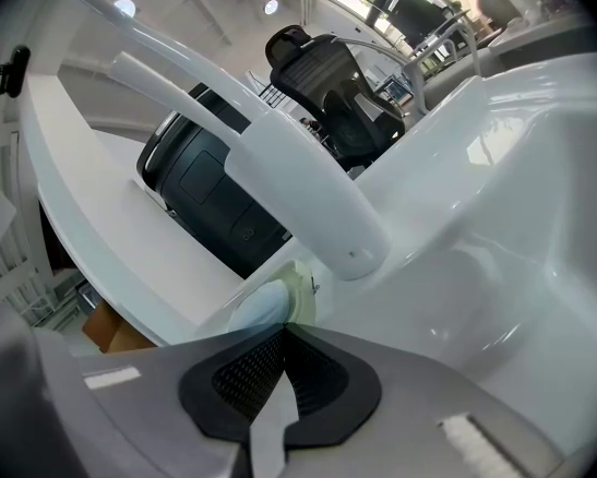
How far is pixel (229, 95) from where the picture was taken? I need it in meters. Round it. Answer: Looks like 0.08 m.
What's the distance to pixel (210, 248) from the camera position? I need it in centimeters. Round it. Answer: Somewhere near 56 cm.
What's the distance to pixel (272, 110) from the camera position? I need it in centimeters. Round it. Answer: Somewhere near 8 cm.
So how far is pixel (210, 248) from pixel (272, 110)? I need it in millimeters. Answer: Roughly 589 mm in a straight line.
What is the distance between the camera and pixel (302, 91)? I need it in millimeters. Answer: It's roughly 639 mm from the lens.
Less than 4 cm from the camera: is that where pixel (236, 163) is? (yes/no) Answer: No
